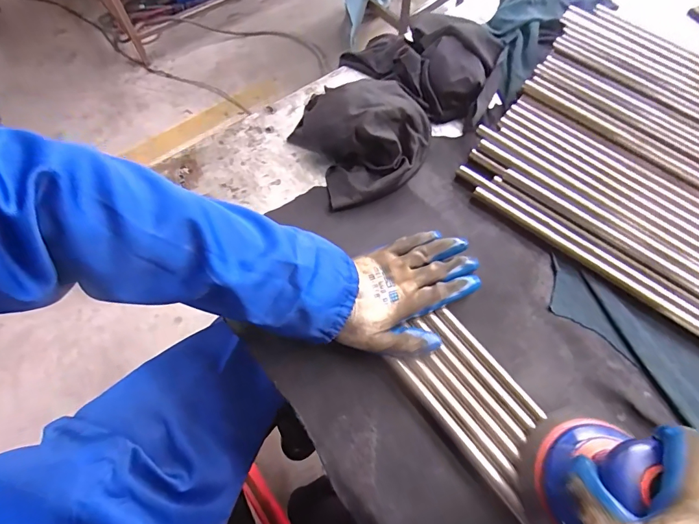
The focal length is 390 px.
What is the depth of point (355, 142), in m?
0.447
